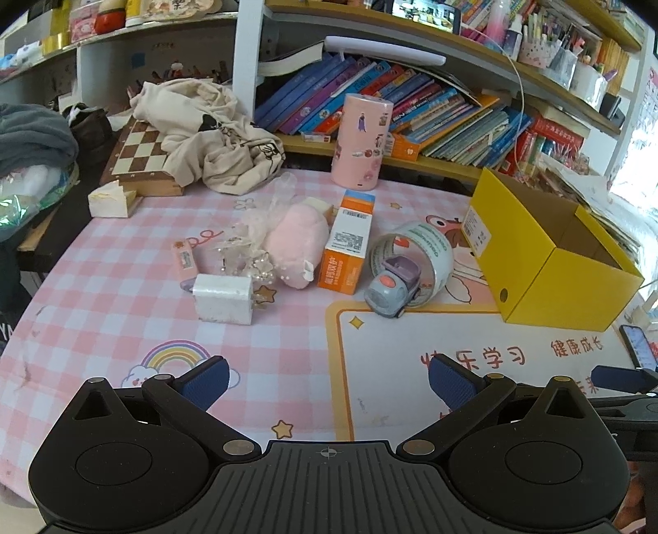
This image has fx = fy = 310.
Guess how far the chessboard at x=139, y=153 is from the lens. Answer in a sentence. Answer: The chessboard at x=139, y=153 sits about 402 mm away.
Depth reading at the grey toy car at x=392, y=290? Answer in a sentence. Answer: The camera is 294 mm from the grey toy car at x=392, y=290.
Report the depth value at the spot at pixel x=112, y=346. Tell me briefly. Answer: About 235 mm from the camera.
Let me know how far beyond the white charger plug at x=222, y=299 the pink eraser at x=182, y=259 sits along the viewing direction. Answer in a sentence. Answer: Depth difference is 53 mm.
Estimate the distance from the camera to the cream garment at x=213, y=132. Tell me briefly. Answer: 418 mm from the camera.
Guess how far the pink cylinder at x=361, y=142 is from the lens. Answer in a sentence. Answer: The camera is 468 mm from the pink cylinder at x=361, y=142.
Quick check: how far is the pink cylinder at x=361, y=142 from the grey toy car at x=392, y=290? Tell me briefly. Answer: Estimated: 295 mm.
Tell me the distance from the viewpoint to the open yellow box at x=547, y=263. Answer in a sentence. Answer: It's 270 mm away.
